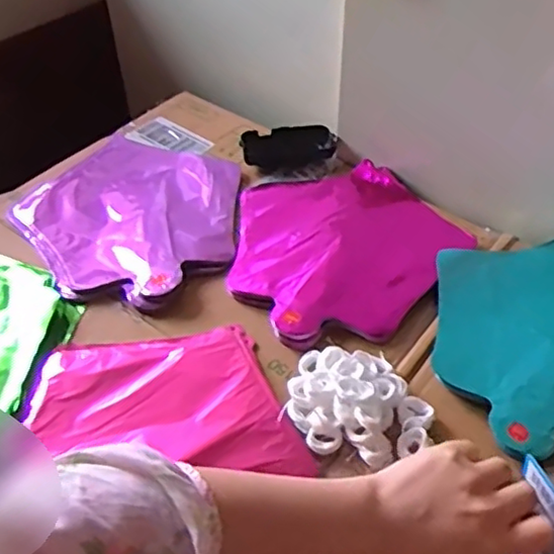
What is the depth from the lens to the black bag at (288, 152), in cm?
78.0
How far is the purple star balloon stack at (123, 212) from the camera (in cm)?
69.7
